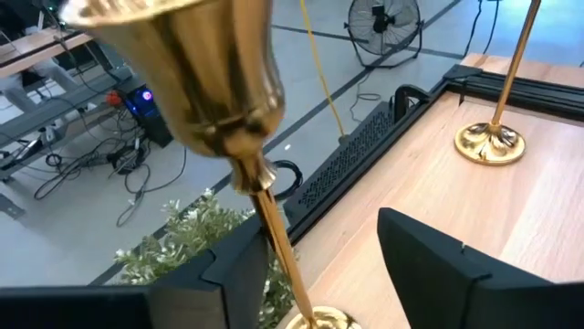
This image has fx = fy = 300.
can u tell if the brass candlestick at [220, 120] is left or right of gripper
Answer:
left
